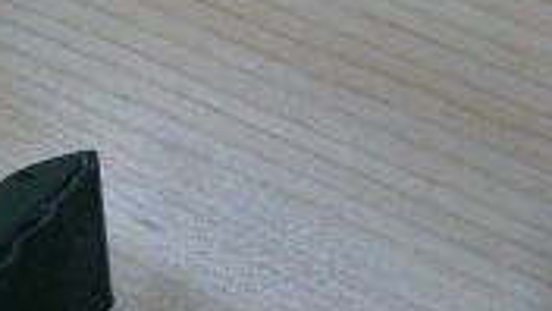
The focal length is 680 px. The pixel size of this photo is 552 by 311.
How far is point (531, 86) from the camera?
0.417 ft

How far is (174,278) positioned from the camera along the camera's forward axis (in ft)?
0.392

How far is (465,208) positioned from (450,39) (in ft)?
0.116

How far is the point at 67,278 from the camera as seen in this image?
0.082 metres

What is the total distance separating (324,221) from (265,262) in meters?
0.013

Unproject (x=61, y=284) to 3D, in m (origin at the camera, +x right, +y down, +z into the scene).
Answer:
(-0.025, 0.015, 0.081)

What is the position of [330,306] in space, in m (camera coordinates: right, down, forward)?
(0.009, 0.025, 0.115)

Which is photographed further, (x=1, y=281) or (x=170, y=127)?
(x=170, y=127)

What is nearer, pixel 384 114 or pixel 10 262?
pixel 10 262

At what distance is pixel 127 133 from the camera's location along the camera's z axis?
13.2cm

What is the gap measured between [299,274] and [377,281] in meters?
0.013

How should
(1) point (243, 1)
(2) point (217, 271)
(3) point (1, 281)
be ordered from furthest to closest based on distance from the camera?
(1) point (243, 1) → (2) point (217, 271) → (3) point (1, 281)

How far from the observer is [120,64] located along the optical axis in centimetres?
13.8

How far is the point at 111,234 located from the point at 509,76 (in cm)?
8.0

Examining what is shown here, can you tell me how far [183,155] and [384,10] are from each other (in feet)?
0.163

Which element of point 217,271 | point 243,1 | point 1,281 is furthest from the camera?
point 243,1

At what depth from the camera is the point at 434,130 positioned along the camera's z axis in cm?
12.6

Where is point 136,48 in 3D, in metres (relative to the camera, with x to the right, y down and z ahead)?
(-0.028, -0.022, 0.139)

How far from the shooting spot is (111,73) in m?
0.137

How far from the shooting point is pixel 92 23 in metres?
0.143

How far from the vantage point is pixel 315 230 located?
120 millimetres

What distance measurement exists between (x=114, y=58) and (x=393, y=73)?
5.6 centimetres
